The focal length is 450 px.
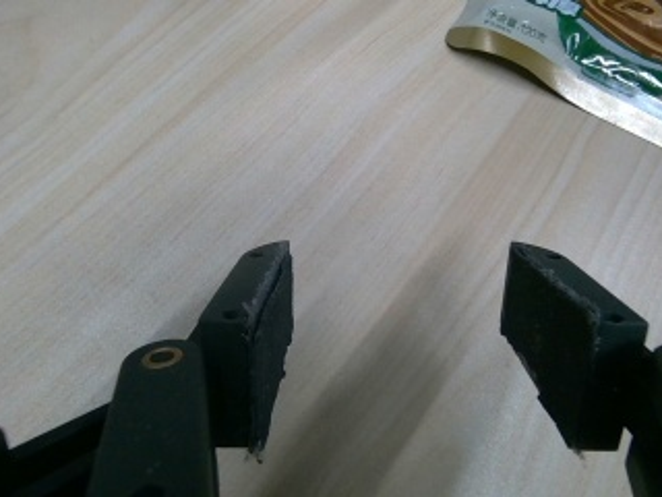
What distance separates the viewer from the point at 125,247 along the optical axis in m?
0.129

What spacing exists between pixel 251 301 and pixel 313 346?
0.175 ft

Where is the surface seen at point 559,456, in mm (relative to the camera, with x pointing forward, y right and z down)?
(116, 62, 56)

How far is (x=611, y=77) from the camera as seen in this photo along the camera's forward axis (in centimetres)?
15.9

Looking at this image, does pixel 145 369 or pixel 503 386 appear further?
pixel 503 386

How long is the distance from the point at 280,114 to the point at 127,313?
0.077m

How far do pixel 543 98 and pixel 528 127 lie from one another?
0.016 meters

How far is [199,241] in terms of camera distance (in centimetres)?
13.1

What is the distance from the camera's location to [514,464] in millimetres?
115

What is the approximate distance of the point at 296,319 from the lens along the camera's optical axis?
0.125 m

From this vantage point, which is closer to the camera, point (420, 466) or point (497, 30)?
point (420, 466)

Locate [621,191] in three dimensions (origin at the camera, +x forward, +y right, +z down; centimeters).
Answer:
(14.9, 10.1, -2.0)

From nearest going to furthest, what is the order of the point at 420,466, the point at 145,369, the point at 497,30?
1. the point at 145,369
2. the point at 420,466
3. the point at 497,30

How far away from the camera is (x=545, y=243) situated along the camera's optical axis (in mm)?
139

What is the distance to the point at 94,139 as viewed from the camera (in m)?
0.140

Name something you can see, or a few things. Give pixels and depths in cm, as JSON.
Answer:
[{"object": "flat snack pouch", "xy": [648, 63], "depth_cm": 16.0}]

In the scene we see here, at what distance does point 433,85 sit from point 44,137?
0.415ft

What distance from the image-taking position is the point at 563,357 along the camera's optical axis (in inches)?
2.83
